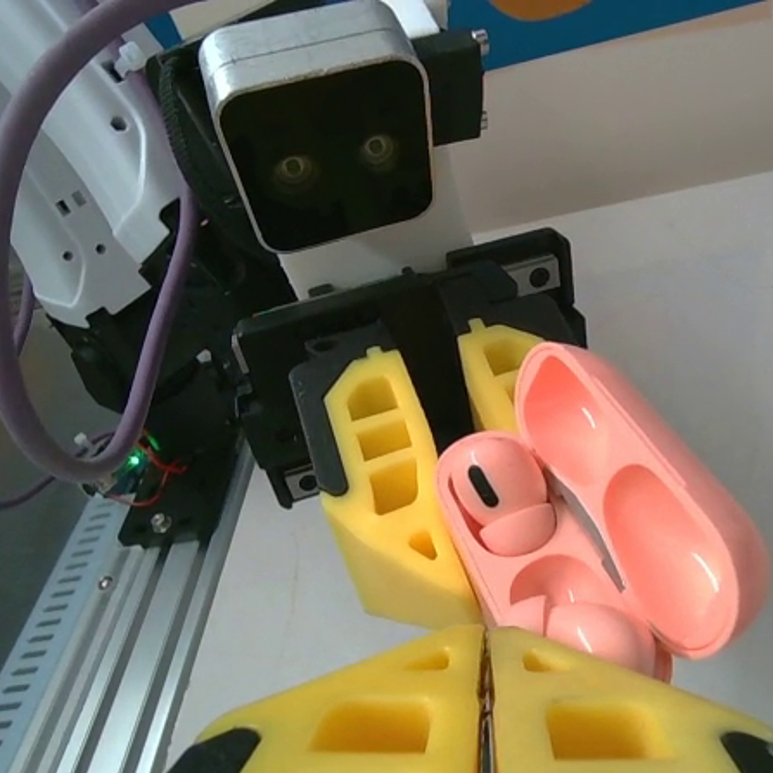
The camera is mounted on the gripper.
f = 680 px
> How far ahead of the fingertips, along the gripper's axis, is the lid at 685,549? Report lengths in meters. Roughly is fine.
Around 0.01 meters forward.
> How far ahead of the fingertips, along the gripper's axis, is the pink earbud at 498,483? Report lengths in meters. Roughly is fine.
Around 0.03 meters forward.
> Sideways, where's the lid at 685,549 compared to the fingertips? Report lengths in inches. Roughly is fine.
About 1 inch right.
